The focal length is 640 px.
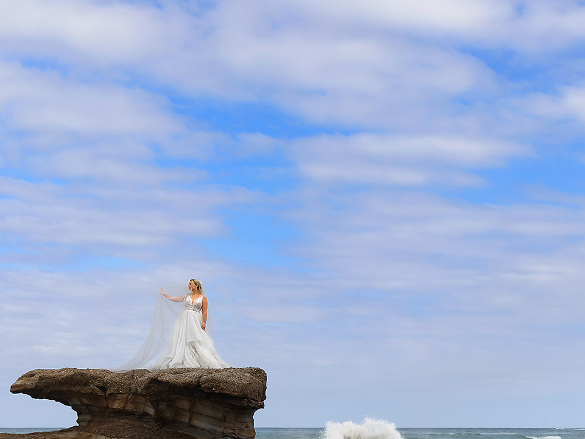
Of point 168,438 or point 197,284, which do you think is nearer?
point 168,438

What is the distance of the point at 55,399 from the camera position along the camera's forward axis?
1420cm

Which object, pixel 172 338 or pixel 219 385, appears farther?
pixel 172 338

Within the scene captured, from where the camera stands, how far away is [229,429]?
42.4 ft

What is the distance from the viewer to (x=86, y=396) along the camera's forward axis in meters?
13.7

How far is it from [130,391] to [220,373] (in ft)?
7.52

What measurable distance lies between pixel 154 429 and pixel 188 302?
9.81 ft

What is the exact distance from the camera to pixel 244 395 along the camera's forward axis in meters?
12.3

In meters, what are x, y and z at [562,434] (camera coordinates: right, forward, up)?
(29.60, 69.67, -23.62)

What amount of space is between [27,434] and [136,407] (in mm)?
2220

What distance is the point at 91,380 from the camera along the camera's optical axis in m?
13.5

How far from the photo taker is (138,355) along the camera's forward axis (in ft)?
47.7

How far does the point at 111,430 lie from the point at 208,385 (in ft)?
7.87

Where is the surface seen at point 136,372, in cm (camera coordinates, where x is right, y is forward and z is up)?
(-332, 1384, -326)

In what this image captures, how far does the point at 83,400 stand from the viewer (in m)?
13.8

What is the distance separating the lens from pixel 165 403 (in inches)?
518

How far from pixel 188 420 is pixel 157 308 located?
3.05 metres

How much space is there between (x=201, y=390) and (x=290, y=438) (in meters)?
42.1

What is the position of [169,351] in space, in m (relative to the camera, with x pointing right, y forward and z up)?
(-2.75, 14.53, -2.96)

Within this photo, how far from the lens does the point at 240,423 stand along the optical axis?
1303 centimetres
